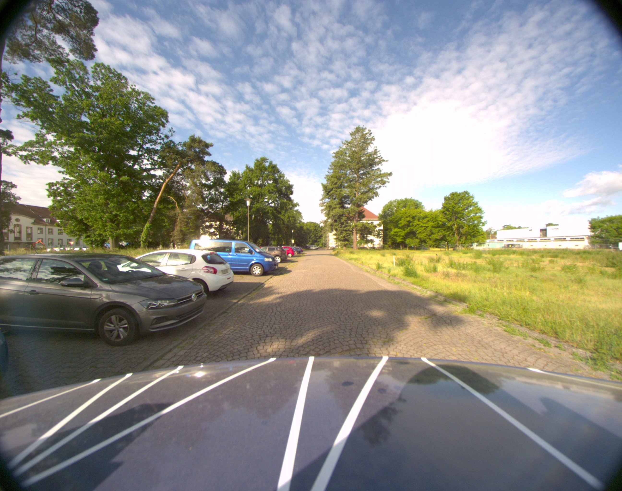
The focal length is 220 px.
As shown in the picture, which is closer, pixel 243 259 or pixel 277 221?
pixel 243 259

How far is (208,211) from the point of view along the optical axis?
44.6m

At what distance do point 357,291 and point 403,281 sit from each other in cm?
304

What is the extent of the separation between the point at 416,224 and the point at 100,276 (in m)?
55.3

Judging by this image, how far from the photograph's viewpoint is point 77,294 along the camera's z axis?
3514mm

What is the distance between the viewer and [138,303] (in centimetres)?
354

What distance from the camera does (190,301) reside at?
14.1 feet

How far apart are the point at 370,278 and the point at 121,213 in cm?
3736

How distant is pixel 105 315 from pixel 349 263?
18.8 meters

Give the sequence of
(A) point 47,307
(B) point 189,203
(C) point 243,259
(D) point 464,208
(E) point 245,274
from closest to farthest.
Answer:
(A) point 47,307, (C) point 243,259, (E) point 245,274, (B) point 189,203, (D) point 464,208

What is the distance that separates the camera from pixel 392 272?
12.2 metres

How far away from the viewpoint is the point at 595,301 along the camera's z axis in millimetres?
6423

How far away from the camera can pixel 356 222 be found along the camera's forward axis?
52.1 meters

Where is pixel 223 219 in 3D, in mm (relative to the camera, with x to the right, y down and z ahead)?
(-18075, -5761, 44369)

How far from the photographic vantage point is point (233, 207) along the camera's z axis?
173 ft

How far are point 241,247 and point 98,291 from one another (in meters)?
9.29

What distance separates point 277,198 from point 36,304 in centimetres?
5692

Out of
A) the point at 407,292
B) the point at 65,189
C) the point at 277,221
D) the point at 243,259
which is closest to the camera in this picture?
the point at 407,292

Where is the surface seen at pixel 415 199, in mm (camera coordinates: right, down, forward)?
(34176, -16170, 72467)

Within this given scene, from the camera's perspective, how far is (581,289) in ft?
25.3

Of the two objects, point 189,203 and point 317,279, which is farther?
point 189,203

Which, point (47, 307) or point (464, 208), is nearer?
point (47, 307)

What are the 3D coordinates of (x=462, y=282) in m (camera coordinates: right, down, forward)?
(5.93, 1.34, 8.61)
